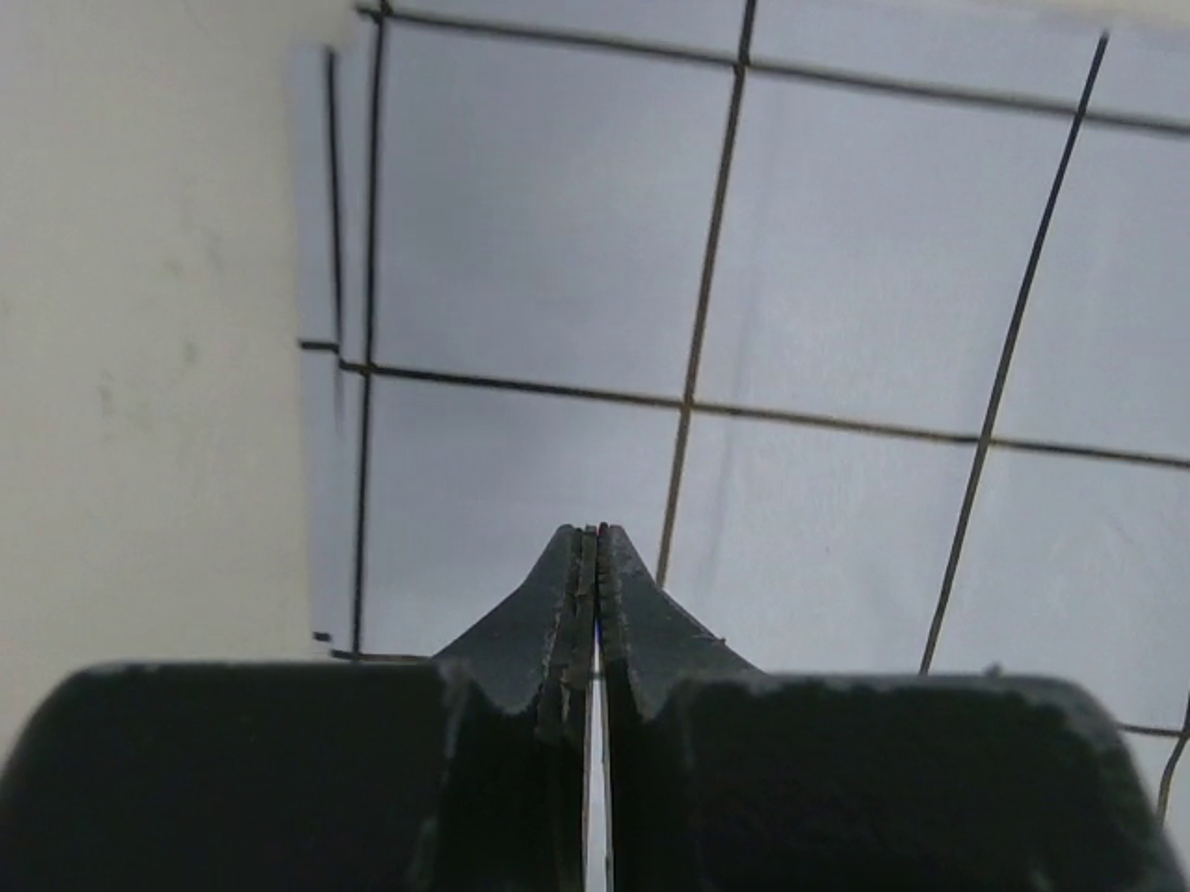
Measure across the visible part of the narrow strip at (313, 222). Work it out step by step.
True size ≈ 6.8 cm
Opposite edges: (307, 45), (317, 340)
Size in pixels = √((317 − 307)² + (340 − 45)²) = 295 px
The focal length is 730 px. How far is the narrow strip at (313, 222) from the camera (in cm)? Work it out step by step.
Distance from the camera = focal length × true size / size in pixels = 730 × 6.8 / 295 = 16.8 cm
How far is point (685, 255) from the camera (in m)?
0.181
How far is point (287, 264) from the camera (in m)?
0.178
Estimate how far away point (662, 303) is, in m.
0.184
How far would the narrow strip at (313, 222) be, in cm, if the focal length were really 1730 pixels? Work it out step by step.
Distance from the camera = focal length × true size / size in pixels = 1730 × 6.8 / 295 = 39.9 cm
